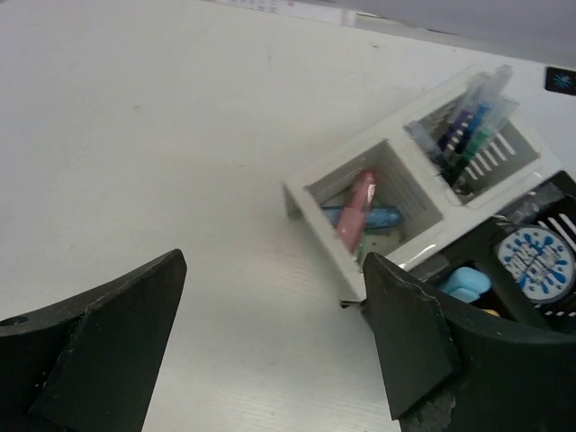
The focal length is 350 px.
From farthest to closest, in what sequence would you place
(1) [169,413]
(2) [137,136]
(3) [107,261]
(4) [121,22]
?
(4) [121,22] > (2) [137,136] > (3) [107,261] > (1) [169,413]

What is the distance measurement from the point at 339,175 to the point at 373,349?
19.0cm

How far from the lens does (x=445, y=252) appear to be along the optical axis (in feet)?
0.832

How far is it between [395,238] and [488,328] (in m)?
0.296

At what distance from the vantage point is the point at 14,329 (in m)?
0.066

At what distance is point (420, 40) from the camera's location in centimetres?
44.7

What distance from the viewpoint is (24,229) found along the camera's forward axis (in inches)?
15.74

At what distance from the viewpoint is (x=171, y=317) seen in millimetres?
136

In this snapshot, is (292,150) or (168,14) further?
(168,14)

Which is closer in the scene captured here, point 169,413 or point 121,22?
point 169,413

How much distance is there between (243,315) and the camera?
373 millimetres

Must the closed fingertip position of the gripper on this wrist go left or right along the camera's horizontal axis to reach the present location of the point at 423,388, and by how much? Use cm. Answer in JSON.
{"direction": "right", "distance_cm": 4.0}

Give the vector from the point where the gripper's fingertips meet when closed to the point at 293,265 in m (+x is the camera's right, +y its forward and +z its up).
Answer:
(0.012, 0.233, -0.032)

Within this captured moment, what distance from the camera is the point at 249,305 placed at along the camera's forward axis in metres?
0.375

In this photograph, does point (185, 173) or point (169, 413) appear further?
point (185, 173)

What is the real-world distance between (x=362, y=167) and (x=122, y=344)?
24.8cm

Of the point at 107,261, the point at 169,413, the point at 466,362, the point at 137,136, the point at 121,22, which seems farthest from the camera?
the point at 121,22

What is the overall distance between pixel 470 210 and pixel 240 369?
26.4 cm

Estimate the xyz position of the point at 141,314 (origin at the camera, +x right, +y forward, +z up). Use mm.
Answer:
(-45, 107, -28)

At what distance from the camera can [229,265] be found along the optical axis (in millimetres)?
385

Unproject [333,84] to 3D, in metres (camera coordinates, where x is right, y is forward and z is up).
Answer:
(0.055, 0.429, 0.167)

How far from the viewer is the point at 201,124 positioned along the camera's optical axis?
0.422 metres

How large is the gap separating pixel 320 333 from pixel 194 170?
230 millimetres

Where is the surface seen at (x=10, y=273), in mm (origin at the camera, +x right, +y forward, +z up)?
(-311, 389, -58)

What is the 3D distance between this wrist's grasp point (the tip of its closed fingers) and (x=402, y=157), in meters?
0.163

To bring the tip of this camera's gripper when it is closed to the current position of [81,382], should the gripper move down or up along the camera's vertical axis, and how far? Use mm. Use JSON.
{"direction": "down", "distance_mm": 19}
